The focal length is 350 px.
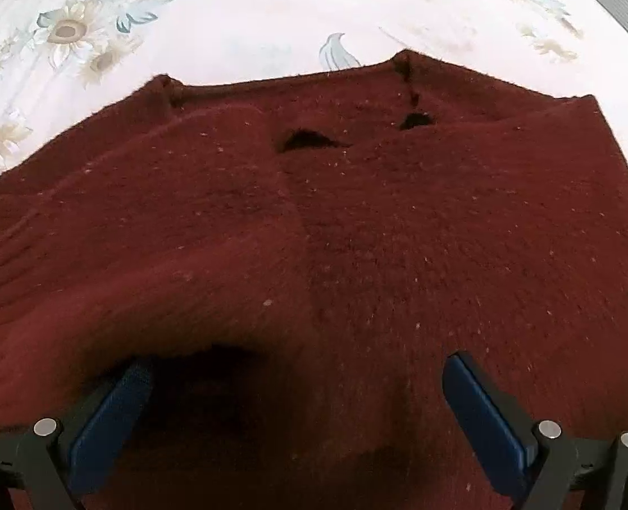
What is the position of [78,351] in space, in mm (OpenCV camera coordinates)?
(-74, 31, 88)

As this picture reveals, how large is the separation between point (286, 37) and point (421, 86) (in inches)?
3.98

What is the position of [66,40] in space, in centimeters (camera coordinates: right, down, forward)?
(-22.6, -20.0, 21.3)

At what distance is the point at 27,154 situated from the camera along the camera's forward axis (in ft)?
0.545

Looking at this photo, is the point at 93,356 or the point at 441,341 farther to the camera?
the point at 441,341

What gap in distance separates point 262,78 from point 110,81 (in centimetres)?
11.1

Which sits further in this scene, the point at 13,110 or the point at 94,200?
the point at 13,110

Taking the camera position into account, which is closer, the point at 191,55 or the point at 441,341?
the point at 441,341

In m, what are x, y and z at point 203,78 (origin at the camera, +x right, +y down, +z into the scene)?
(-0.068, -0.112, 0.191)

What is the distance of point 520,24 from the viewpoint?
256 mm

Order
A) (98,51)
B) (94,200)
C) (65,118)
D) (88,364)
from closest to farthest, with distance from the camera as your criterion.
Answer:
(88,364)
(94,200)
(65,118)
(98,51)

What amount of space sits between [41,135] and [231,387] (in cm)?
21.0

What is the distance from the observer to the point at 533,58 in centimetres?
23.4

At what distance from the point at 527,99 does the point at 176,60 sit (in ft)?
0.793

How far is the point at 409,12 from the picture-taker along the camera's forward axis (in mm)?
236

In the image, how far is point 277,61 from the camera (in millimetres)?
198

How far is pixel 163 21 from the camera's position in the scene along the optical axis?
0.712 feet

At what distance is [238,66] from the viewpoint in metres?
0.196

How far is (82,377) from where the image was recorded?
3.47 inches

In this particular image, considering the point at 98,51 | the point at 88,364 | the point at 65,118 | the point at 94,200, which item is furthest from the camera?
the point at 98,51

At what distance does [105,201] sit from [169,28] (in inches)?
7.03

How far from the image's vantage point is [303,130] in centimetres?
16.2

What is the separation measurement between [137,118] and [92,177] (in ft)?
0.162
